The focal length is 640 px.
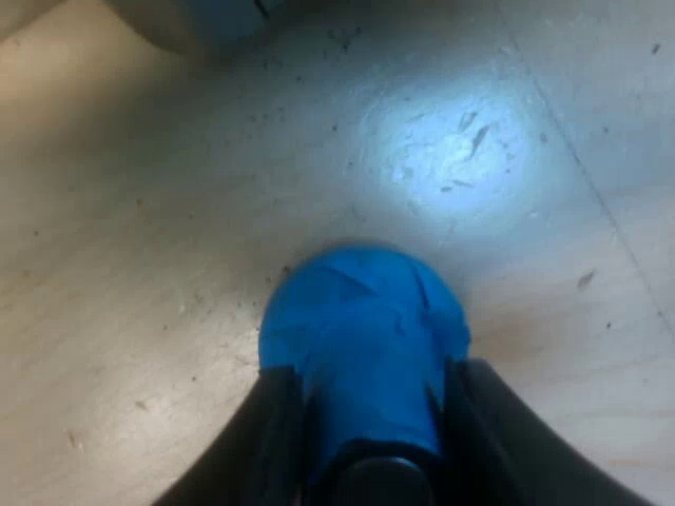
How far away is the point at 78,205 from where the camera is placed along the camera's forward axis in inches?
5.85

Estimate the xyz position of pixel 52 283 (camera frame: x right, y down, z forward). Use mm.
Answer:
(-70, 3, 153)

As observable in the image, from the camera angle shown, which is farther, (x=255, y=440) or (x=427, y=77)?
(x=427, y=77)

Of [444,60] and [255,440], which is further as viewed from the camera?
[444,60]

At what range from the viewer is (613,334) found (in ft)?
0.542

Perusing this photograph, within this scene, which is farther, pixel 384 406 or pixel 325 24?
pixel 325 24

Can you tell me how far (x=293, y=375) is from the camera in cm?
11.4

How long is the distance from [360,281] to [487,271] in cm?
3.6

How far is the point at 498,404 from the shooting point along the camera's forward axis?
0.319 ft

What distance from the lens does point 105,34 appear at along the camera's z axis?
13.9cm

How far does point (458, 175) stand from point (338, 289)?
4.0cm

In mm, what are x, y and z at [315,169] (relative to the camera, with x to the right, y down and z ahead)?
(-7, -23, 150)

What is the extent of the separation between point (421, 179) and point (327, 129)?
2.5cm

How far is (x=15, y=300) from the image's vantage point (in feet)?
0.504

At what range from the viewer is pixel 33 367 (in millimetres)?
158

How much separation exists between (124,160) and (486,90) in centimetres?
8.4

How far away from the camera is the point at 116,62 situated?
5.56 inches
